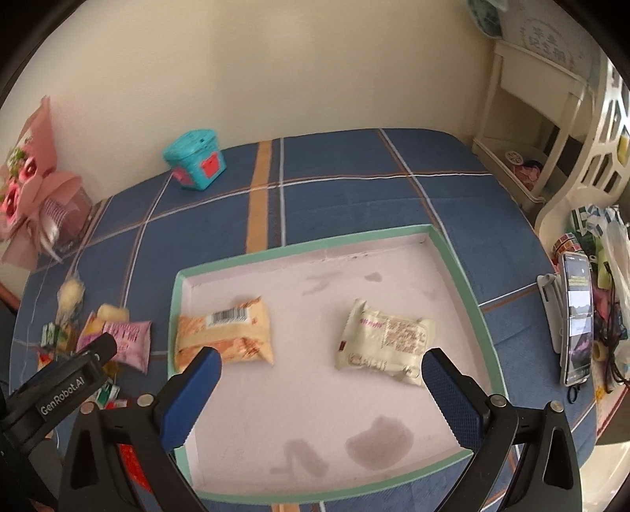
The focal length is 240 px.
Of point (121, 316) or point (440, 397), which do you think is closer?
point (440, 397)

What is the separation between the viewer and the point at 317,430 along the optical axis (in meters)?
0.18

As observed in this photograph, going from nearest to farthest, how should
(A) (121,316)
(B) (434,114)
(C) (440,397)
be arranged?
1. (C) (440,397)
2. (A) (121,316)
3. (B) (434,114)

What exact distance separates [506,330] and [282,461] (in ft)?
0.86

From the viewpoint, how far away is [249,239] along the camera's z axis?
28.8 cm

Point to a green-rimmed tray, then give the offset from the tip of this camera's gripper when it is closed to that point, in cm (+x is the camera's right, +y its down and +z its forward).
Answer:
[307, 245], offset (-1.3, -6.8, 11.7)

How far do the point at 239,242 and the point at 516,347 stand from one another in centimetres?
35.2

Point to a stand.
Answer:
(550,307)

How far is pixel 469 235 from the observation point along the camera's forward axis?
0.27m

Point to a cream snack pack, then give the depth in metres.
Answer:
[384,340], 0.196 metres

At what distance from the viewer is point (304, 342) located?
22.0cm

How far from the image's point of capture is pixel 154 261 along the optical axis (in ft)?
0.94

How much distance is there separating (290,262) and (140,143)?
43.8cm

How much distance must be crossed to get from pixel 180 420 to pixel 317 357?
0.16m

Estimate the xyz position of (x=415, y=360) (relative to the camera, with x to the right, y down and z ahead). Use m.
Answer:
(0.083, 0.072, 0.189)

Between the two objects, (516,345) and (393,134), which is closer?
(516,345)

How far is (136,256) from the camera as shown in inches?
11.56

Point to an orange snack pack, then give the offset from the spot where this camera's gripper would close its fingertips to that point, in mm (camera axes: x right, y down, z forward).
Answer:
(224, 335), offset (-80, 12, 59)

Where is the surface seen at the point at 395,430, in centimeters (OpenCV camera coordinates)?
(6.6, 13.3, 17.2)

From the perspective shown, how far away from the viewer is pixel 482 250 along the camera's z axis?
260 millimetres

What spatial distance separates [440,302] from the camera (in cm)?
22.9

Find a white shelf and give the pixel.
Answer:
[543,117]
